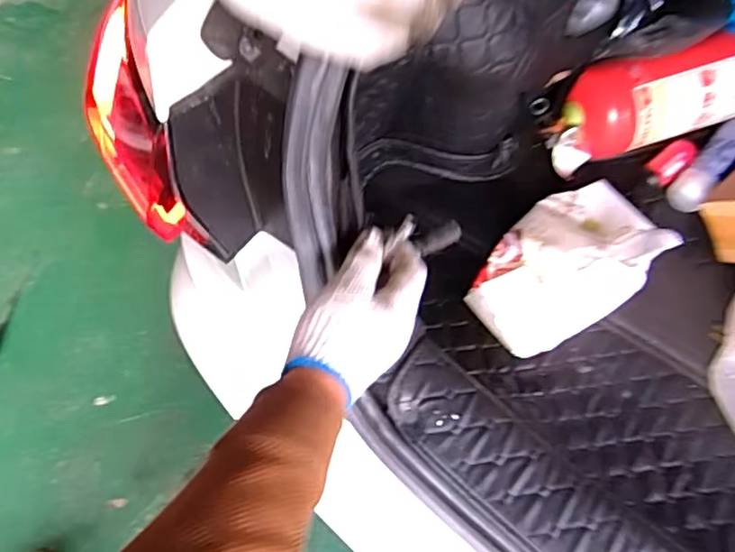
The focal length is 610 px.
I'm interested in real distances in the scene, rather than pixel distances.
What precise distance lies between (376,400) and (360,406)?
17 millimetres

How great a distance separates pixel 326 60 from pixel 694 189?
0.69 m

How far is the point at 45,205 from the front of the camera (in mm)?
1466

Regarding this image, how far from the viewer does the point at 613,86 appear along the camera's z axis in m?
0.82

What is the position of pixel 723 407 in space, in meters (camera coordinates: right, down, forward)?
(0.409, 0.150, 0.703)

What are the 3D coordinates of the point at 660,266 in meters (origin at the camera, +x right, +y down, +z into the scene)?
(0.400, -0.013, 0.836)

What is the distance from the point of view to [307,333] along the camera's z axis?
0.44 m

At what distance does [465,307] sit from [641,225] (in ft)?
0.80

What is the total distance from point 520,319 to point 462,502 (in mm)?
252

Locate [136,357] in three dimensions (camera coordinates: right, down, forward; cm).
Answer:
(-49.3, 17.4, 130.7)

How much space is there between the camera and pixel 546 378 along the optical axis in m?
0.77

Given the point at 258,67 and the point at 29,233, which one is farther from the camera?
the point at 29,233

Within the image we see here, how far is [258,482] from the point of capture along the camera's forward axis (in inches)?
14.08

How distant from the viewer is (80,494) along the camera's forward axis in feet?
3.89

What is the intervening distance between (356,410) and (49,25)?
5.284ft

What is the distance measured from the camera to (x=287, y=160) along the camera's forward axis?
1.342ft

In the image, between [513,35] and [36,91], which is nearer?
[513,35]

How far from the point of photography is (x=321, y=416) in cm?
39.6

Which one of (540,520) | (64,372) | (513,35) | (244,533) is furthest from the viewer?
(64,372)

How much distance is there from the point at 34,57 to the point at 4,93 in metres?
0.13

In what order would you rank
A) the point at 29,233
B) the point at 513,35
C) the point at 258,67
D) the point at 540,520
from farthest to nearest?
the point at 29,233, the point at 513,35, the point at 540,520, the point at 258,67

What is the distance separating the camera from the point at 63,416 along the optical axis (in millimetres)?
1256
